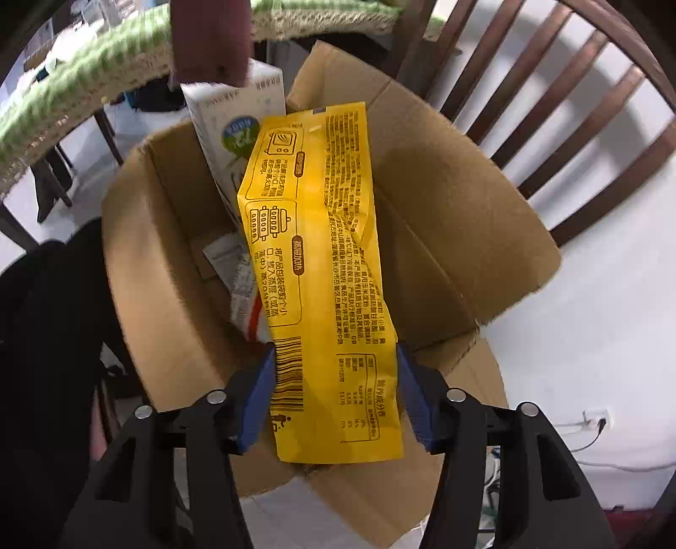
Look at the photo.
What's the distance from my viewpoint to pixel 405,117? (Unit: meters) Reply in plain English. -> I'd say 0.158 meters.
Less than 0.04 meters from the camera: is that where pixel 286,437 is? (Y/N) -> N
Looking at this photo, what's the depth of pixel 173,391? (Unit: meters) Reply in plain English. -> It's about 0.111 meters away.
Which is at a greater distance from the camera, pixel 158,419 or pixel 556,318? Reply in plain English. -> Probably pixel 556,318.
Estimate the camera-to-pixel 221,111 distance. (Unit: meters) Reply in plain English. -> 0.145 meters from the camera.
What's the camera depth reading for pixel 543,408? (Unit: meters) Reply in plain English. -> It's about 0.506 meters away.
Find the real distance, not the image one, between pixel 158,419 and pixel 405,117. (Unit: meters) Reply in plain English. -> That's roughly 0.219 meters.
